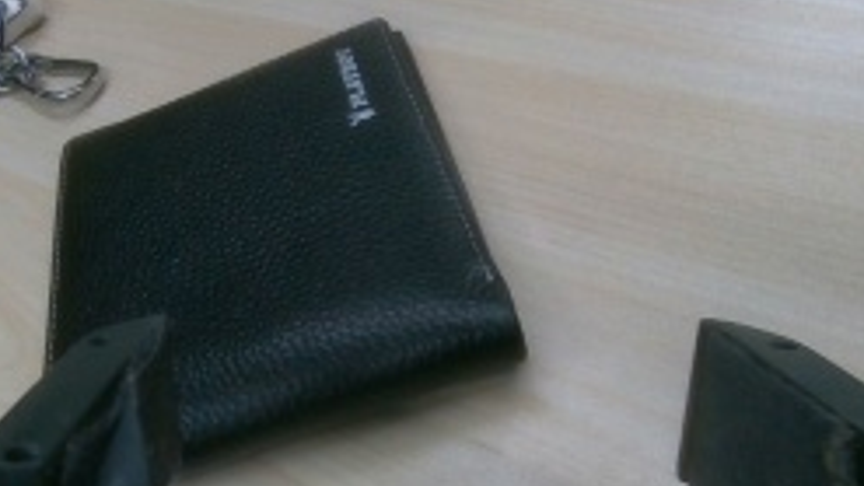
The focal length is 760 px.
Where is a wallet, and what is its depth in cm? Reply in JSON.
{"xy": [264, 215], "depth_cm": 17.0}
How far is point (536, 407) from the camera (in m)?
0.145
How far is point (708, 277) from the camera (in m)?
0.149
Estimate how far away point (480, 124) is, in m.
0.189
